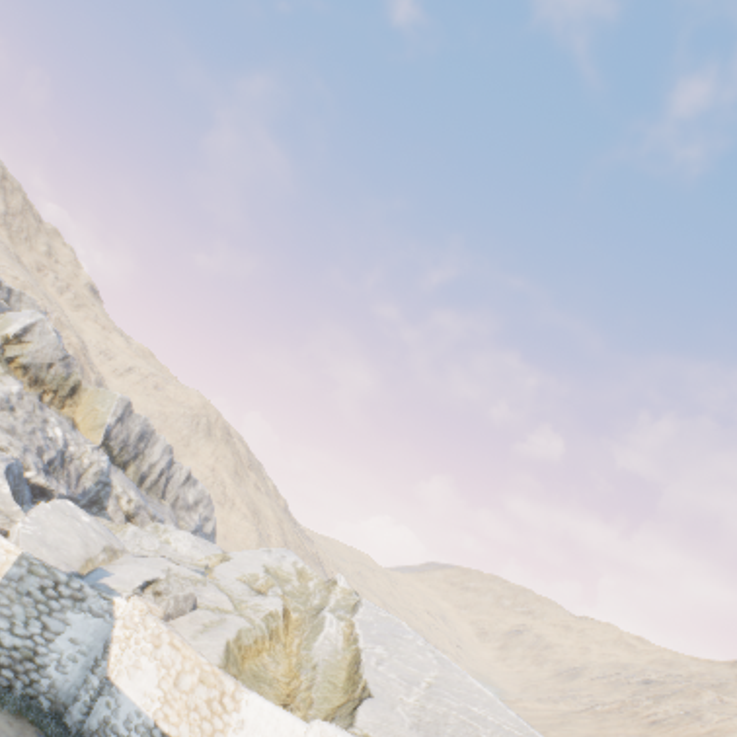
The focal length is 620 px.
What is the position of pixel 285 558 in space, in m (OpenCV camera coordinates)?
(-3.62, 8.40, 25.95)

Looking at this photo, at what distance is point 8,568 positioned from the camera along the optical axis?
1393 centimetres

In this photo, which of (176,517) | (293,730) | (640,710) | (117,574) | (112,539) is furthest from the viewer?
(640,710)

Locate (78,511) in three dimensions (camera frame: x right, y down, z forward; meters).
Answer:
(-9.49, 4.79, 19.49)

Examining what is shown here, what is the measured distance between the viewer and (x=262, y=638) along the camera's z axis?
55.0ft

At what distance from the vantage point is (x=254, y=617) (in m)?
17.8

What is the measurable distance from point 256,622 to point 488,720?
729 cm

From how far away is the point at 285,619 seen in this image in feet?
61.9

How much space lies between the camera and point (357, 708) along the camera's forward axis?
12865 mm

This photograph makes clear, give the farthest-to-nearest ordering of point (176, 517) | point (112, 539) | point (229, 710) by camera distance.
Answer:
point (176, 517) > point (112, 539) > point (229, 710)

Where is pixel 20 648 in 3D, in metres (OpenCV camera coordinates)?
(-8.02, 6.47, 13.15)

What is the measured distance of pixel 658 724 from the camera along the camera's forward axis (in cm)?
6567

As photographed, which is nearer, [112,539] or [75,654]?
[75,654]

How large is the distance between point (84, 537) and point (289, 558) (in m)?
10.2

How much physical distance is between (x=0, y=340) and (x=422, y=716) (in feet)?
101

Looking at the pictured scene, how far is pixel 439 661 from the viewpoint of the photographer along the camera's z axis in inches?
638

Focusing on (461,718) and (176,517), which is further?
(176,517)

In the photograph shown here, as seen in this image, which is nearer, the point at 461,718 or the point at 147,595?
the point at 461,718

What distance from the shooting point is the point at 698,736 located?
203 feet

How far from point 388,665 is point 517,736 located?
3.85m

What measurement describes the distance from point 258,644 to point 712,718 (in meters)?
72.5

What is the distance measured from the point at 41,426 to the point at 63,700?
1748 centimetres

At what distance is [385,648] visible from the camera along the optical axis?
652 inches
